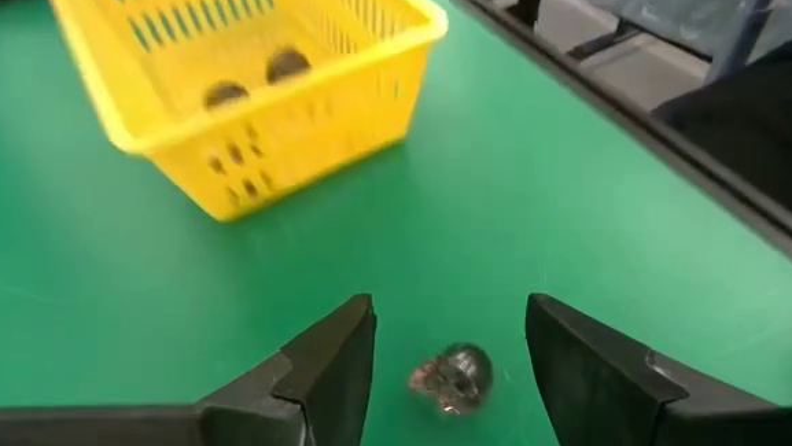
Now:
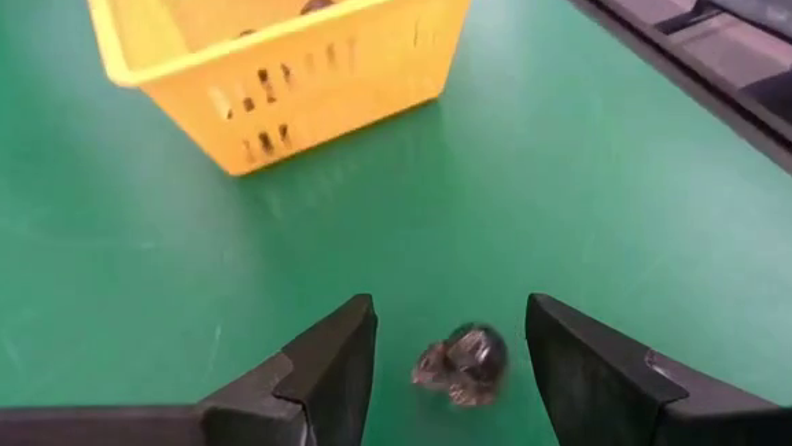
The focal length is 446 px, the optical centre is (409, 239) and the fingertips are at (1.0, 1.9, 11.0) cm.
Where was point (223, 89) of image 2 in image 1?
[215, 148]
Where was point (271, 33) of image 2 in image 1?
[261, 99]
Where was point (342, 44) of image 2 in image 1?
[320, 104]
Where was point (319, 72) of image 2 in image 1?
[299, 127]
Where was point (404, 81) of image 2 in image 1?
[372, 130]
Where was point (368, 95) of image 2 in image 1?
[341, 143]
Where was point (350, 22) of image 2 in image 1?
[328, 86]
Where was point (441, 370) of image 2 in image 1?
[431, 385]
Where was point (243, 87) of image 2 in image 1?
[233, 144]
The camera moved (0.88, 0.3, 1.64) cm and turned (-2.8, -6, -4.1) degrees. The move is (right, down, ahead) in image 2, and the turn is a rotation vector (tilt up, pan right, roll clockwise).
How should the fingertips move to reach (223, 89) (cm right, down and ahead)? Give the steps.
Same point in image 1: (215, 148)
Lens distortion: small
Corrected for the turn = (215, 148) rotated by (2.8, 6, 4.1) degrees = (274, 117)
Shift in x = 274 − 223 = 51 px
Pixels from centre = 274 − 409 = -135 px
Depth = (focal length × move right − pixels from centre × move ahead) / shift = (446 × 0.88 − (-135) × 1.64) / 51 = (392.48 − (-221.4)) / 51 = 613.88 / 51 = 12.0 cm
Right of the camera = (x − centre x) × depth / focal length = (223 − 409) × 12.0 / 446 = -5.0 cm
Down from the camera = (y − centre y) × depth / focal length = (89 − 239) × 12.0 / 446 = -4.0 cm
From the fingertips = (right, down, depth) − fingertips = (-5.0, -4.0, 12.0) − (1.0, 1.9, 11.0) = (-6.0, -5.9, 1.0) cm
Between the fingers? no
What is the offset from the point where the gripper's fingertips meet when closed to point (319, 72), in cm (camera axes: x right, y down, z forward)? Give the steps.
Same point in image 1: (299, 127)
Lens distortion: small
Corrected for the turn = (299, 127) rotated by (2.8, 6, 4.1) degrees = (355, 100)
Shift in x = 355 − 319 = 36 px
Pixels from centre = 355 − 409 = -54 px
Depth = (focal length × move right − pixels from centre × move ahead) / shift = (446 × 0.88 − (-54) × 1.64) / 36 = (392.48 − (-88.56)) / 36 = 481.04 / 36 = 13.4 cm
Right of the camera = (x − centre x) × depth / focal length = (319 − 409) × 13.4 / 446 = -2.7 cm
Down from the camera = (y − centre y) × depth / focal length = (72 − 239) × 13.4 / 446 = -5.0 cm
From the fingertips = (right, down, depth) − fingertips = (-2.7, -5.0, 13.4) − (1.0, 1.9, 11.0) = (-3.7, -6.9, 2.4) cm
Between the fingers? no
